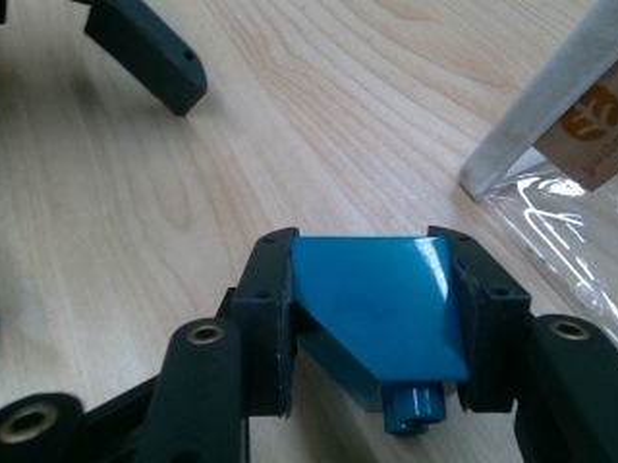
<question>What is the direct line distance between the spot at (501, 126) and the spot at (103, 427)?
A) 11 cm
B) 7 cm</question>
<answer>A</answer>
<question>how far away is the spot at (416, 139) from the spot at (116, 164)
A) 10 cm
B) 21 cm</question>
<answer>A</answer>
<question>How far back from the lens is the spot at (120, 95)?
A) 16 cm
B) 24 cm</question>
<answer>A</answer>
